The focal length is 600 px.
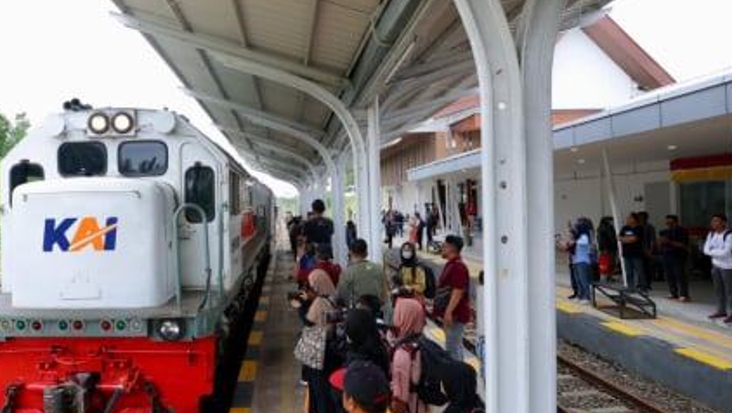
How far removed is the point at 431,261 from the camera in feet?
60.9

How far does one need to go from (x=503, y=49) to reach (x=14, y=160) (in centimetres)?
492

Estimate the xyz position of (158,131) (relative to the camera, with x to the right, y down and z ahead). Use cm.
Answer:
(-210, -76, 592)

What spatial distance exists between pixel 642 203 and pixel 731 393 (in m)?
10.1

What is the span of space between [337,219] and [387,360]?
9930 mm

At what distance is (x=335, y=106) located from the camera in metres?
8.67

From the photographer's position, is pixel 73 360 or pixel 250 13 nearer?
pixel 73 360

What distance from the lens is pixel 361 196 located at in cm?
1003

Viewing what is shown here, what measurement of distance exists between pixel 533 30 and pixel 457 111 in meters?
24.6

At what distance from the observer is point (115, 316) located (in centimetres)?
452

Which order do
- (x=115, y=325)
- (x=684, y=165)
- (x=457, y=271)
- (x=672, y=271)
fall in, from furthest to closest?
(x=684, y=165)
(x=672, y=271)
(x=457, y=271)
(x=115, y=325)

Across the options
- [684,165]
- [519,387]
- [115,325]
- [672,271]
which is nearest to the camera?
[519,387]

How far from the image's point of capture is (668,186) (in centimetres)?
1560

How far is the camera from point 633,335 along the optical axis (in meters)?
8.88

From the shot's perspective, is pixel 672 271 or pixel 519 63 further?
pixel 672 271

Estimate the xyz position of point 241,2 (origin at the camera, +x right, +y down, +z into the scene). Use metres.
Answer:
(-1.38, -2.24, 6.63)

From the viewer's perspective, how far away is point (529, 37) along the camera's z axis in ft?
10.6

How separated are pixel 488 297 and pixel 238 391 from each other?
4036mm

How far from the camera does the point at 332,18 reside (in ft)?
21.5

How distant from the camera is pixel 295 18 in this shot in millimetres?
6729

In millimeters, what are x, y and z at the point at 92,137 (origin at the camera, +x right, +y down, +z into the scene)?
(-2768, -700, 5858)

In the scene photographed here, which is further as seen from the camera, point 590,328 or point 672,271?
point 672,271

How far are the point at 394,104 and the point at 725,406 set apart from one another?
21.3 feet
